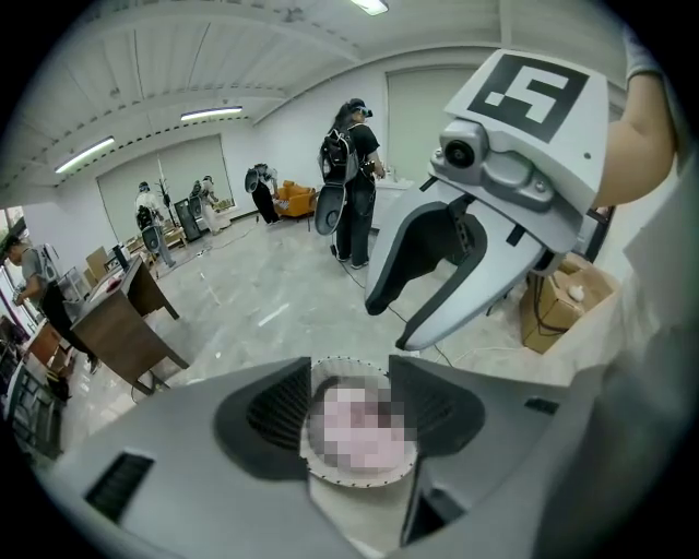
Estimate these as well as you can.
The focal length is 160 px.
distance from the surface at 271,298 to the surface at 294,134 is roughly three hundred eighty-four centimetres
In this image, the depth of the surface at 294,134 is roughly two hundred ninety-eight centimetres.
Seen from the camera, the surface at 333,285 lies at a depth of one hundred sixty-four centimetres.
The surface at 271,298 sits one hundred fifty-one centimetres from the camera.
